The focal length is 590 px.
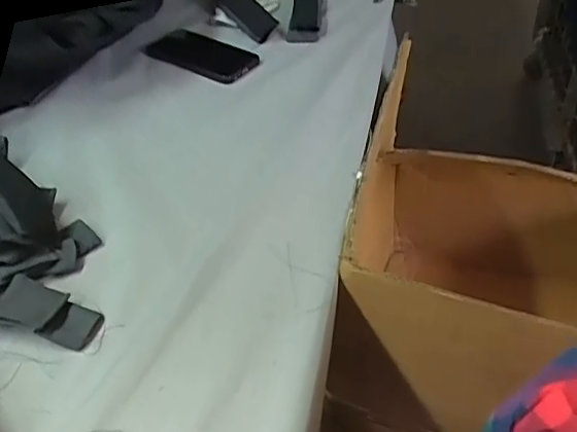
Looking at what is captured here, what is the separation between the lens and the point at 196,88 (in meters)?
0.787

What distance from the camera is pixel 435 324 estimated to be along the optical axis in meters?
0.513

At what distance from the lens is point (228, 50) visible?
0.826 m

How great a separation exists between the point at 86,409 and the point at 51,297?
0.111 metres

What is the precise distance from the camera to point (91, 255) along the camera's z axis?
567mm

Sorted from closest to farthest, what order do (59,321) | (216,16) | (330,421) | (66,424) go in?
(66,424)
(59,321)
(330,421)
(216,16)

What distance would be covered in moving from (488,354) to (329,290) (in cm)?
15.1

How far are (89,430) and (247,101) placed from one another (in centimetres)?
47.5

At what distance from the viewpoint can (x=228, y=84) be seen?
0.781m

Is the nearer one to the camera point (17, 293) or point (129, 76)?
point (17, 293)

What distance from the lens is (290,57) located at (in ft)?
2.610

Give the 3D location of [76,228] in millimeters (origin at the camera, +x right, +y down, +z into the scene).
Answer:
(-211, 13, 586)

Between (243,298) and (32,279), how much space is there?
192 millimetres

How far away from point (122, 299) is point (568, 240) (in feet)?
2.727

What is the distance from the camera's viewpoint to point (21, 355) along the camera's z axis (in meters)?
0.485

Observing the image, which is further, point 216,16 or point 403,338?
point 216,16

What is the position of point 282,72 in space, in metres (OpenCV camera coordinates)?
(-0.008, -0.191, 0.780)

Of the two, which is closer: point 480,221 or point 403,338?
point 403,338

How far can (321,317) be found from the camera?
0.495m

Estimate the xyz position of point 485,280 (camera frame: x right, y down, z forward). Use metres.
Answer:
(0.380, 0.124, 1.130)

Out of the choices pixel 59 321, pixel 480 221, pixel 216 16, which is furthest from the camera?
pixel 480 221

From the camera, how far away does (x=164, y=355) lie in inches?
19.15

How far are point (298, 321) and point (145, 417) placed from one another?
0.464 ft
